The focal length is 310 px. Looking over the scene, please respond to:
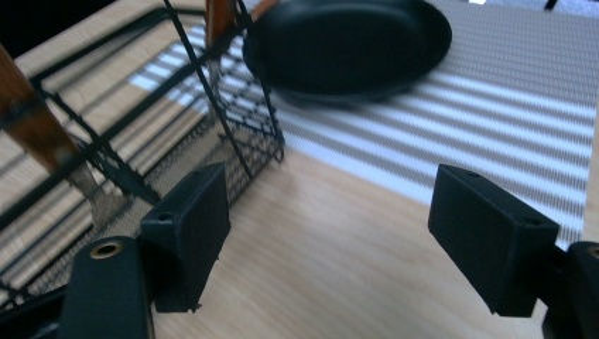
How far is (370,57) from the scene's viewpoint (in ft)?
1.045

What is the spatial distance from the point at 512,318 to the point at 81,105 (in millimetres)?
438

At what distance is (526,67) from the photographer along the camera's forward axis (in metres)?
0.294

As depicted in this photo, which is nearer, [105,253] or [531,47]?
[105,253]

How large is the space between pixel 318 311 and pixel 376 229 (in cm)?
6.7

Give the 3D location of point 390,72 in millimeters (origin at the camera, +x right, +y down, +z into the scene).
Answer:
(89, -93, 296)

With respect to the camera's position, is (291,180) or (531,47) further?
(531,47)

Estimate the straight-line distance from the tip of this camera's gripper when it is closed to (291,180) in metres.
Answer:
0.138

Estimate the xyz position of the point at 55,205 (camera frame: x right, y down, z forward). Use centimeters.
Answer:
(-21.1, 3.2, 26.4)

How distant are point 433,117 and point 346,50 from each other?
0.405ft

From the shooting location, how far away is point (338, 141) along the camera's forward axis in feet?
0.878

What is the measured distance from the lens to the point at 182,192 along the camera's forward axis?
7.8cm

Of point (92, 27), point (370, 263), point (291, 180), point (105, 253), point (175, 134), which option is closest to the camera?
point (105, 253)

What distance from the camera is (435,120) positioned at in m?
0.268

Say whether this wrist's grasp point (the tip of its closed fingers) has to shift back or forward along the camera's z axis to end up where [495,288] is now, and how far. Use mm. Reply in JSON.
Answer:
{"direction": "back", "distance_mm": 40}

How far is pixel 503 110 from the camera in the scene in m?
0.265

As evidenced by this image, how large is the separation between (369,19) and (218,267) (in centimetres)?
31.4

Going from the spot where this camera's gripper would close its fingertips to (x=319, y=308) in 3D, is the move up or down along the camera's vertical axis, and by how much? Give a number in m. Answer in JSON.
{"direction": "down", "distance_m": 0.080}

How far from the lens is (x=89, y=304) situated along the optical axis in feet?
0.166

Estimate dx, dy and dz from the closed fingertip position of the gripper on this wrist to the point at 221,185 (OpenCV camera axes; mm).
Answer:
(-32, -2, -20)

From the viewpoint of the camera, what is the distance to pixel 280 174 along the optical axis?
0.835ft

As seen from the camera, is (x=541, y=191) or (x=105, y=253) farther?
(x=541, y=191)

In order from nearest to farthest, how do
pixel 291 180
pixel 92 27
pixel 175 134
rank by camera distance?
pixel 291 180, pixel 175 134, pixel 92 27

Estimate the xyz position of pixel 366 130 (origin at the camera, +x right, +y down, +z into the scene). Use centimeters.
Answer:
(6.0, -3.4, 27.1)

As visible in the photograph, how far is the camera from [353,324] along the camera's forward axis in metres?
0.183

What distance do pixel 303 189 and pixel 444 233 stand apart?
0.155 m

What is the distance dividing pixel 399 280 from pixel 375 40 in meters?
0.255
